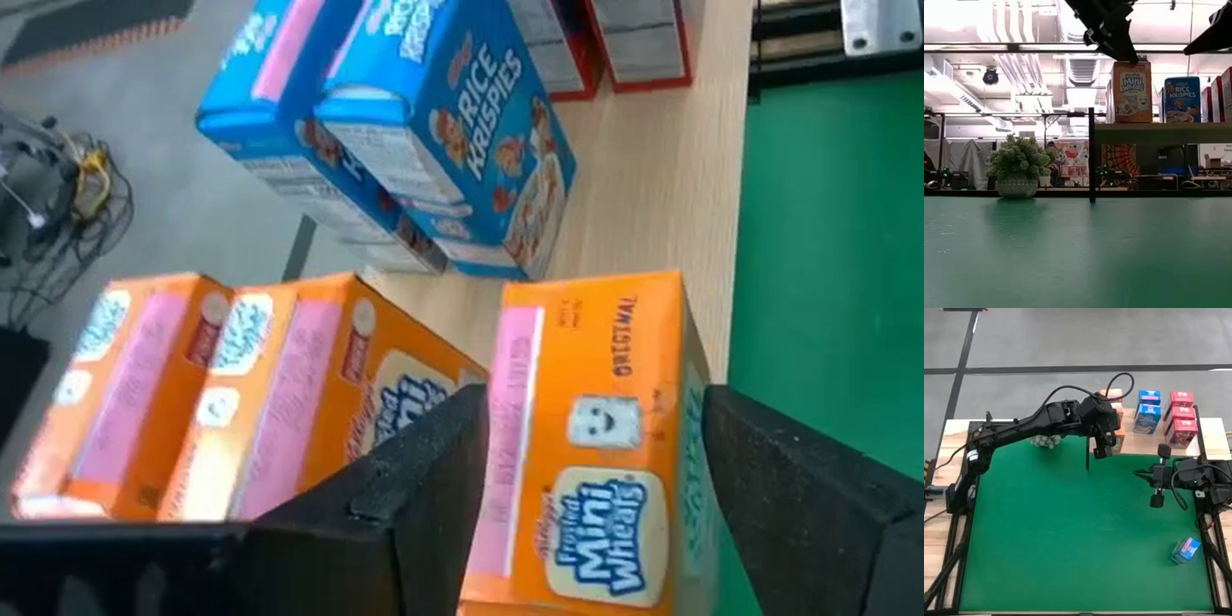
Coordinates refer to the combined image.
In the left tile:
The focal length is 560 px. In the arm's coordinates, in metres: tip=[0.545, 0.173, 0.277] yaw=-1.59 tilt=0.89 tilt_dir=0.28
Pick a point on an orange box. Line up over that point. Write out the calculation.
Orange box: at (583, 461)
Where the gripper would land: (598, 408)
Gap right in the picture: about -0.004 m
Gap up in the picture: about -0.010 m
Picture right, in the arm's axes = (cos(yaw), sin(yaw)) = (cos(-1.59), sin(-1.59)) = (-0.019, -1.000)
Picture up, in the arm's axes = (-sin(yaw), cos(yaw)) = (1.000, -0.019)
Move = gap right * picture right + gap up * picture up = -0.004 * (-0.019, -1.000) + (-0.010) * (1.000, -0.019) = (-0.010, 0.004) m
Goal = tip + move = (0.545, 0.173) + (-0.010, 0.004) = (0.535, 0.177) m
Length of the move = sqrt((-0.010)^2 + 0.004^2) = 0.011 m
Lined up to begin with (within 0.02 m)? 0.011 < 0.02, so yes
